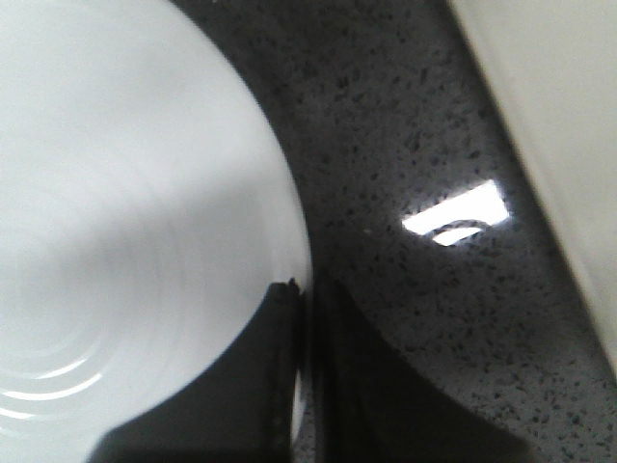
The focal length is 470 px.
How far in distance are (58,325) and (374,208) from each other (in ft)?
0.33

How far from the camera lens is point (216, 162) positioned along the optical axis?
0.436 ft

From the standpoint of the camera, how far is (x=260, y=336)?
0.09 metres

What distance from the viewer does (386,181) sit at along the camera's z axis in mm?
129

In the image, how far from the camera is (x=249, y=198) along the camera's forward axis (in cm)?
13.4

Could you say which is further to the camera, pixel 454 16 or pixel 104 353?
pixel 104 353

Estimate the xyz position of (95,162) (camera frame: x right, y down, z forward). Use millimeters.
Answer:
(-61, -14, 135)

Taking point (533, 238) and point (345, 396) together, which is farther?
point (533, 238)

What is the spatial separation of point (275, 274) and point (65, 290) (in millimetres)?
63

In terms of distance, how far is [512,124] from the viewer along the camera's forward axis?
4.59 inches

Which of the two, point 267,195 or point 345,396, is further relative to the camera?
point 267,195

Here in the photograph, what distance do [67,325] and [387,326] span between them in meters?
0.10

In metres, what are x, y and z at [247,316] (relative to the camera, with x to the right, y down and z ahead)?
(-0.018, 0.031, 0.138)

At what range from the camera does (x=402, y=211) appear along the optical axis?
129 millimetres

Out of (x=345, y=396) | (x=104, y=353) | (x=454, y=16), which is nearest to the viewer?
(x=345, y=396)

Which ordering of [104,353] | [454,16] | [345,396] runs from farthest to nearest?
[104,353]
[454,16]
[345,396]

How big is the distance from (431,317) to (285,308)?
0.05 metres

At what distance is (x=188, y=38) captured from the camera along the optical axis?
0.13 m

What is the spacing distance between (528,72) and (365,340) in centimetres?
7.9

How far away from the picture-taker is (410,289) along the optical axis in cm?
13.2

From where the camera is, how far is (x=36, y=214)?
13.9cm

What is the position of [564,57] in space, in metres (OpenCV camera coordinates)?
(0.063, -0.038, 0.118)

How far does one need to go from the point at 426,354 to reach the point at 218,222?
0.07m
